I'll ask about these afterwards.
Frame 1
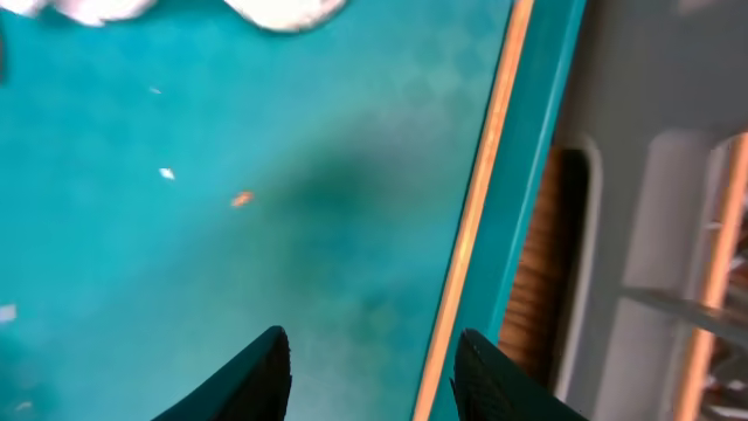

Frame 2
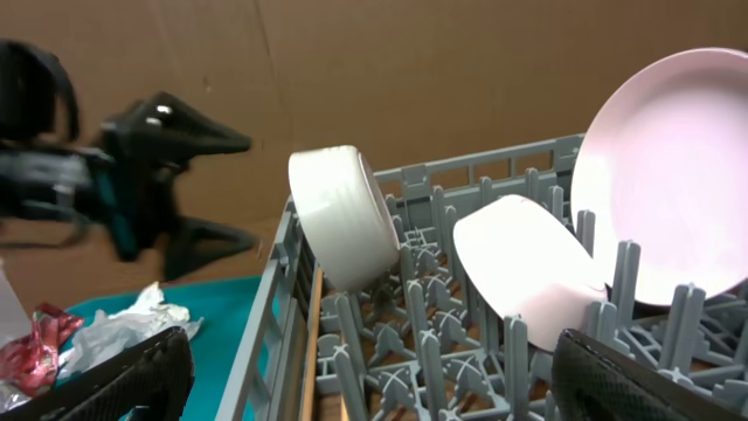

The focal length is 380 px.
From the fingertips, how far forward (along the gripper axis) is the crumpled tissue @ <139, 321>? 0.245 m
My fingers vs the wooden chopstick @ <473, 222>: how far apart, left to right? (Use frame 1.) right 0.044 m
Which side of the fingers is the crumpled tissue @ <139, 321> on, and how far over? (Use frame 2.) left 0.251 m
